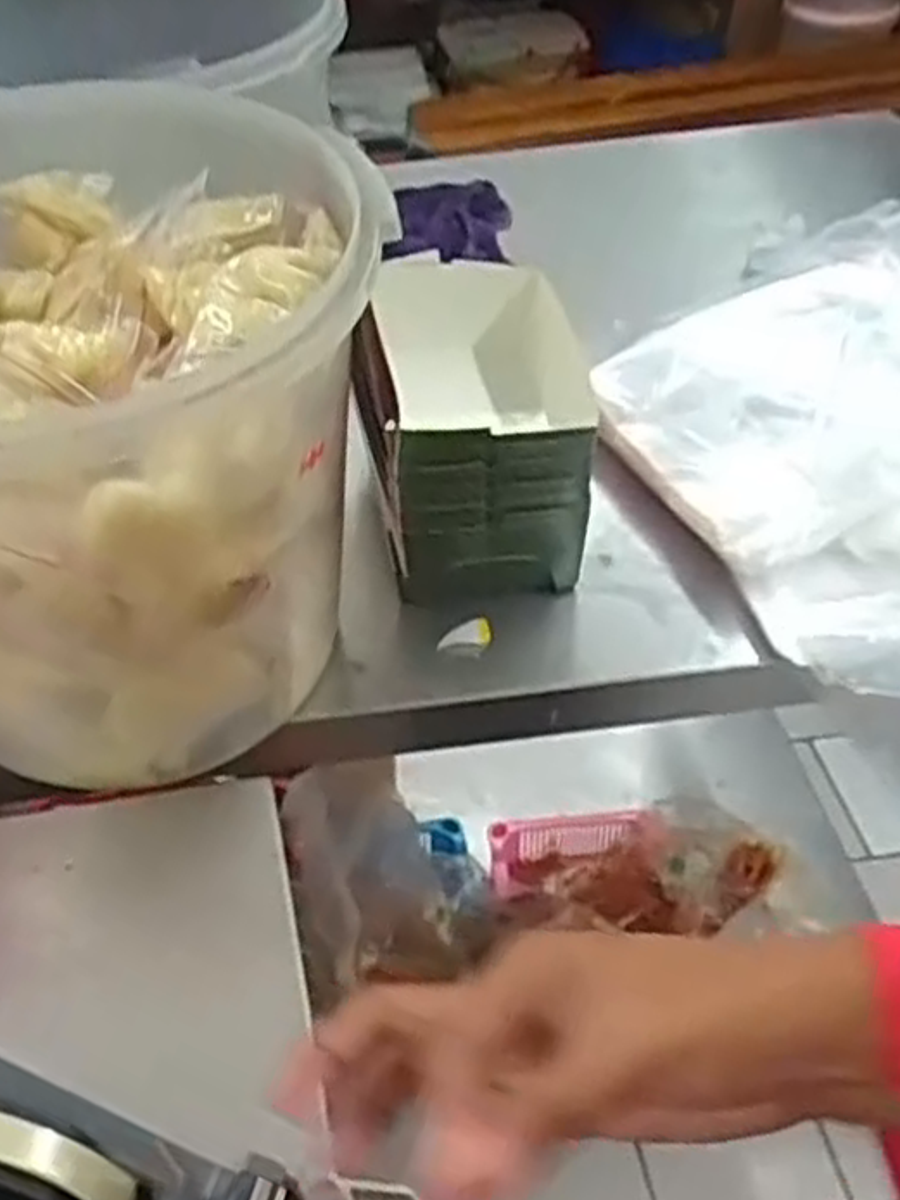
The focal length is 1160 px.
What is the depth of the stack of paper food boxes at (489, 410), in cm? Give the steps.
Edges: (474, 261), (474, 600)
Actual span ~ 20.5 cm
Span in the image = 600 - 261 = 339 px
Depth = focal length * actual span / span in the image = 1160 * 20.5 / 339 = 70.1 cm
